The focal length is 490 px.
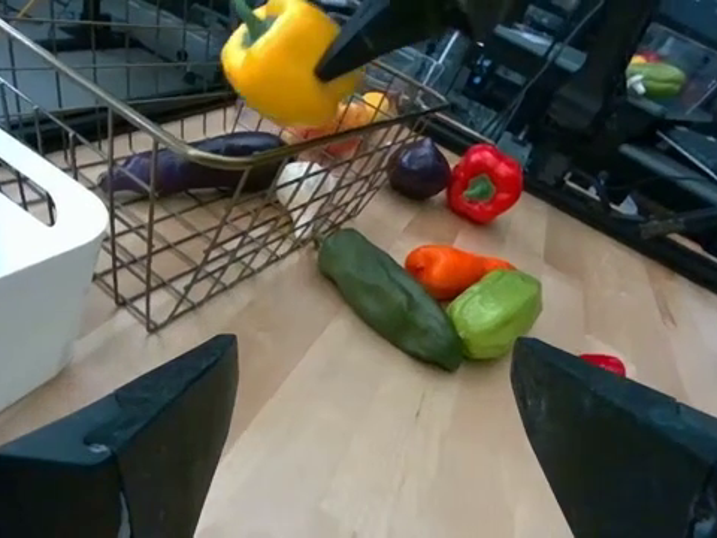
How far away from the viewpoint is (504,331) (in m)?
0.33

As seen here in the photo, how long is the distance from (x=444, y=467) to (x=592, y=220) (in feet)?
1.77

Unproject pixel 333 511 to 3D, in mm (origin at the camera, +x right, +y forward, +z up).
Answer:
(-11, 216, -110)

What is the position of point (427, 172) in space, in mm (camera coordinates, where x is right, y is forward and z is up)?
(70, 504, 99)

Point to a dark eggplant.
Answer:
[187, 168]

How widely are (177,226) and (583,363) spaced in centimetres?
29.5

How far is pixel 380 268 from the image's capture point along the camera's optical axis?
13.39 inches

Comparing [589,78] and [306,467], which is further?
[589,78]

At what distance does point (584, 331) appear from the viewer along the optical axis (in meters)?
0.45

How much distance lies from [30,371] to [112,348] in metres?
0.05

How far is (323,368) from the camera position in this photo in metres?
0.28

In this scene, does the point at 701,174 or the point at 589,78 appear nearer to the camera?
the point at 589,78

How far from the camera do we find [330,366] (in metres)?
0.29

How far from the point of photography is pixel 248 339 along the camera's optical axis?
0.905ft

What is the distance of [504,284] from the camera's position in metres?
0.35

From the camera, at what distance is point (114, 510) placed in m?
0.06

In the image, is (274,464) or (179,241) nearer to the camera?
(274,464)

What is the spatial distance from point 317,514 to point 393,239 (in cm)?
26.7
